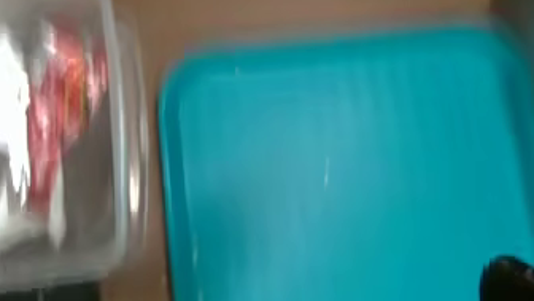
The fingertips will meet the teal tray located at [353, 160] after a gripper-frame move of 9.3 centimetres right, 16.1 centimetres down and 28.2 centimetres forward.
